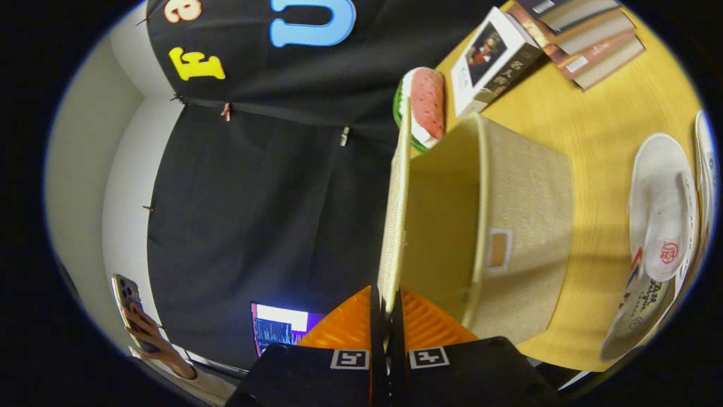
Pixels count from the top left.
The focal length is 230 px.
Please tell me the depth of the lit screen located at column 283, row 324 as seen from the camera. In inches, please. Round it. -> About 33 inches.
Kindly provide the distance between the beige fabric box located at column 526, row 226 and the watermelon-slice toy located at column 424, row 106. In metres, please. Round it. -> About 0.45 metres.
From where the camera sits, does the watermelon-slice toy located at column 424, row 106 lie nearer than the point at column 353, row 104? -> Yes.
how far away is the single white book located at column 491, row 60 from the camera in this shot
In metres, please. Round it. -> About 0.27 metres.
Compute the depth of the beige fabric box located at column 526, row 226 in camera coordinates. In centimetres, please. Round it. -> About 16 centimetres.
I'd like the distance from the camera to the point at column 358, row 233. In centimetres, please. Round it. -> About 114 centimetres.
